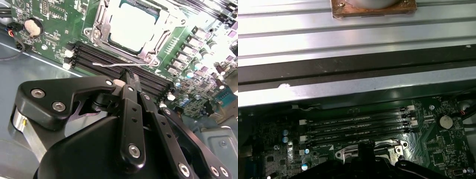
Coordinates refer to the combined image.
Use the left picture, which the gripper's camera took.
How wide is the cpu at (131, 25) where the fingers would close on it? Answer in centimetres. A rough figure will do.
About 5 cm, judging by the image.
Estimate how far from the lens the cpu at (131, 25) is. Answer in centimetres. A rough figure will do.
16 cm from the camera.
